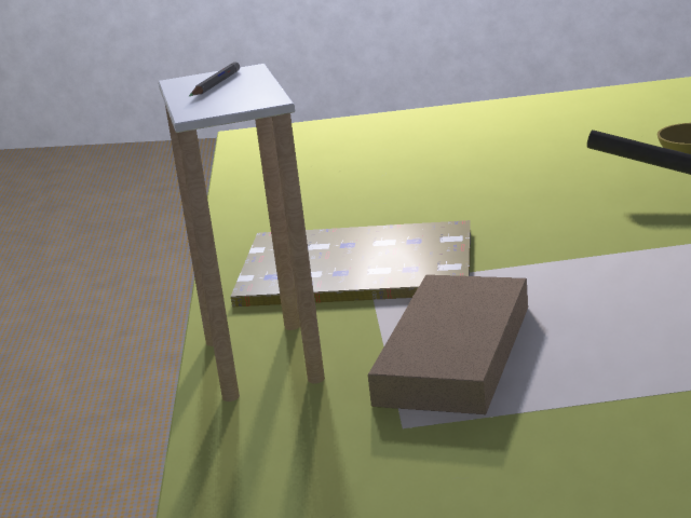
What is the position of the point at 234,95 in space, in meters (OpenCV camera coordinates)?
(-0.092, -0.136, 1.042)

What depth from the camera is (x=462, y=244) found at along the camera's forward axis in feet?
4.35

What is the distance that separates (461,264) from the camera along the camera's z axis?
50.35 inches

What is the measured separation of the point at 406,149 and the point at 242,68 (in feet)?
1.87

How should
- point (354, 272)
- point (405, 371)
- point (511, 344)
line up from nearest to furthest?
point (405, 371), point (511, 344), point (354, 272)

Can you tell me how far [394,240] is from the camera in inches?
53.40

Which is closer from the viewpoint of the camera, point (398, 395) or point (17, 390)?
point (398, 395)

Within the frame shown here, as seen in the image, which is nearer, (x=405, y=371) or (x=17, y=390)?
(x=405, y=371)

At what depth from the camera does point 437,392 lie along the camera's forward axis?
103.6 cm

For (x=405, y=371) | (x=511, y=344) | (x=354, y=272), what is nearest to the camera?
(x=405, y=371)

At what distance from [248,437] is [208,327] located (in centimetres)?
18.0

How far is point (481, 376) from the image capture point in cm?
102.6

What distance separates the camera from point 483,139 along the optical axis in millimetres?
1666

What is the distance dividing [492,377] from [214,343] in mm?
240

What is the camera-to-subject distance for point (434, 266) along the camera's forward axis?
128.3 centimetres

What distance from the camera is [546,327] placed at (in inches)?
45.67

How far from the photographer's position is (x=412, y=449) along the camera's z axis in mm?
996

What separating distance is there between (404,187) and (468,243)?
0.745 ft

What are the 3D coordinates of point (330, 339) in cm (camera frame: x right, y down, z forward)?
(-1.4, 7.6, 118.5)

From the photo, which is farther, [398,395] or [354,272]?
[354,272]

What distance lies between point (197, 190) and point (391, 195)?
0.53 metres

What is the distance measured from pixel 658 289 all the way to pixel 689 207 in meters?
0.21

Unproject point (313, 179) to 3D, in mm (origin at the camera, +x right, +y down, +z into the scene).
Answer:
(-41, -101, 1594)
